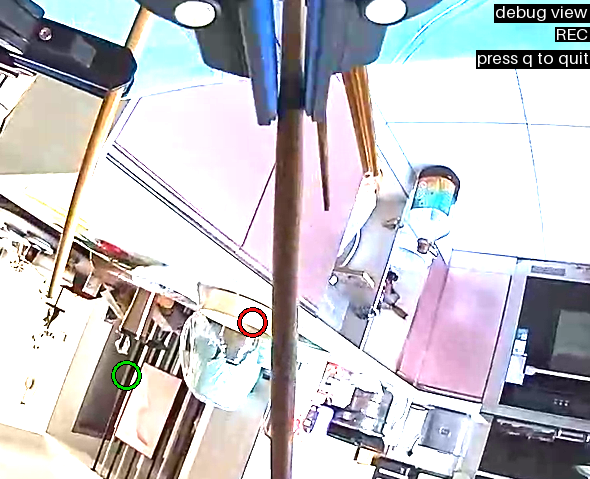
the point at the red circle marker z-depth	1187 millimetres.
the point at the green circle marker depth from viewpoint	4030 millimetres.
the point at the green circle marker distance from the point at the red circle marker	3307 millimetres.
